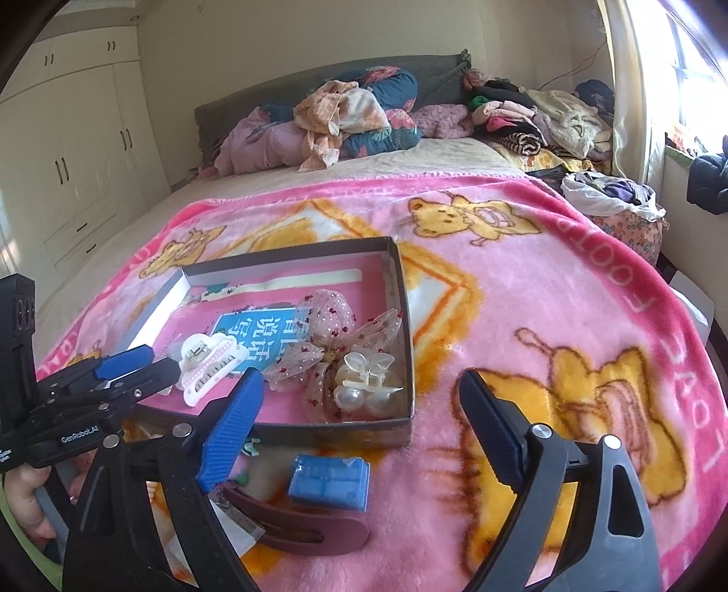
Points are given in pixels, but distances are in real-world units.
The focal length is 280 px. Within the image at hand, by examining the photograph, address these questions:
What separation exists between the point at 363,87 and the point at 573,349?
135.6 cm

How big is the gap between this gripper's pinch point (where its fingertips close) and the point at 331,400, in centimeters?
6.4

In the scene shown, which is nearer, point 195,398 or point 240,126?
point 195,398

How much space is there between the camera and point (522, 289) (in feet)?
0.857

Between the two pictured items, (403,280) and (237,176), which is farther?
(237,176)

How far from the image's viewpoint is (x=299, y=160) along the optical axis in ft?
3.584

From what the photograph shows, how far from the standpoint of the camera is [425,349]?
22.2 cm

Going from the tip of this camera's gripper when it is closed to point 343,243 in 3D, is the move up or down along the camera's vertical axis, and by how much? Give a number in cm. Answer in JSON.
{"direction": "up", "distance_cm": 10.1}

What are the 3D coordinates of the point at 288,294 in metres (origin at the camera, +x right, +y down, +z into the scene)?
(-0.083, -0.005, 0.312)

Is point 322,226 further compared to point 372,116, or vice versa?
point 372,116

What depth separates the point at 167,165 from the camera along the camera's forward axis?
7.008ft

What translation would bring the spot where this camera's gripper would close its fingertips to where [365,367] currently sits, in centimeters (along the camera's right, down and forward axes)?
(0.1, 0.7, 4.6)

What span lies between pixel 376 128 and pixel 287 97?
1.141 metres

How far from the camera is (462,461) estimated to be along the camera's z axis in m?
0.140

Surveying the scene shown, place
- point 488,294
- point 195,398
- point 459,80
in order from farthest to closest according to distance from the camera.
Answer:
point 459,80, point 488,294, point 195,398

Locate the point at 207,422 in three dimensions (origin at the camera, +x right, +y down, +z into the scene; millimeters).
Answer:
(-50, 40, 74)

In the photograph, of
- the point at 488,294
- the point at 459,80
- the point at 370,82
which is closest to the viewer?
the point at 488,294

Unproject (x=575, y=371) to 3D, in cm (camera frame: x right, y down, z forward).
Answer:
(17.7, 6.0, 17.5)

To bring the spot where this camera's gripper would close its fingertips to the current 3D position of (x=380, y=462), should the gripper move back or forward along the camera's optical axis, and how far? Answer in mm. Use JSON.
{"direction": "forward", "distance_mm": 27}

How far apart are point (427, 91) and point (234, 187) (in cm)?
139.3

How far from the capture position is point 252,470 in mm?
156

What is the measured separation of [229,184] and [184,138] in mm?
1684

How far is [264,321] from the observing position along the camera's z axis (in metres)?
0.276

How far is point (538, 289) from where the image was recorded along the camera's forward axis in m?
0.257

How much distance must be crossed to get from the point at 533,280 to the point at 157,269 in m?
0.641

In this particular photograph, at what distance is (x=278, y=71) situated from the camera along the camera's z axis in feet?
5.245

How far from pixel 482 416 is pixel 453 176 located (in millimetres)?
664
